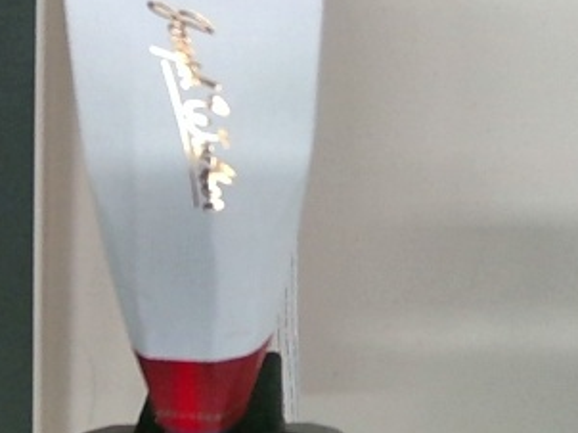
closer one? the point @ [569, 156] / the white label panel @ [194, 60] white label panel
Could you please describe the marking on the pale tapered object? It has shiny gold lettering in a handwritten, signature-like style.
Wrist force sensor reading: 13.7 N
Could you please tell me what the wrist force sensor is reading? The wrist force sensor is reading 13.7 N.
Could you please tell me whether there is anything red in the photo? Yes, there is.
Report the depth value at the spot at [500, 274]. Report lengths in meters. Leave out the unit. 0.269
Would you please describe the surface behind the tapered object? It is a plain, pale beige or off-white surface with a dark area beyond its left edge.
